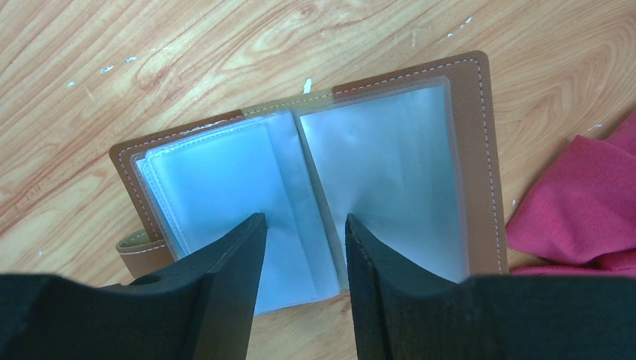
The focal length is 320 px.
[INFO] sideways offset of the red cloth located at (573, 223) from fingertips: Right by 12.5 cm
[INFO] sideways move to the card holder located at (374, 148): Right by 2.9 cm
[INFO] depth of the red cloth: 14.8 cm
